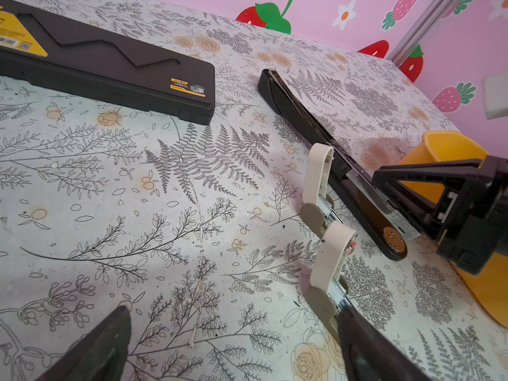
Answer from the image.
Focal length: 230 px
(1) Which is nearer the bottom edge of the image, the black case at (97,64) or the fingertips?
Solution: the fingertips
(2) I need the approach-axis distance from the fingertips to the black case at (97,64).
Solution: approx. 20cm
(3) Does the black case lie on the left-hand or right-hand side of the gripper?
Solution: left
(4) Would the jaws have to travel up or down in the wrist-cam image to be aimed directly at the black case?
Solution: up
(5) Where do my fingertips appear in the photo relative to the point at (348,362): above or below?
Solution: above
